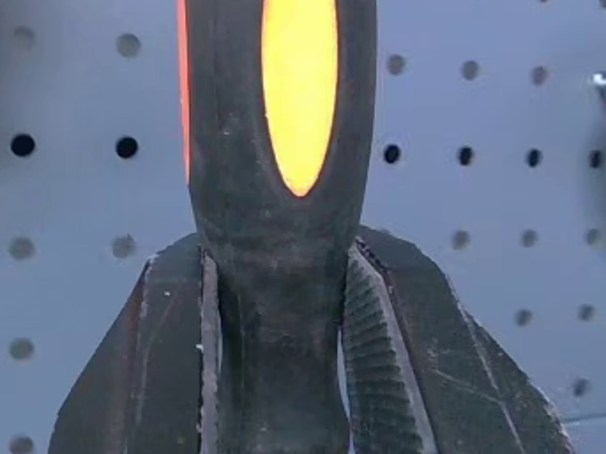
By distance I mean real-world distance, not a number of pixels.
The Euclidean distance from the spot at (253, 202) to the spot at (387, 437) measures 1 inch.
The Euclidean distance from the spot at (476, 163) to the spot at (113, 115) measures 5 inches.
The Euclidean distance from the spot at (336, 196) to the spot at (133, 188) measures 5 inches.
Between the spot at (476, 163) and the spot at (336, 196), the one closer to the camera is the spot at (336, 196).
The spot at (133, 188) sits 7 inches from the camera.
From where the picture was taken, the spot at (113, 115) is about 7 inches away.
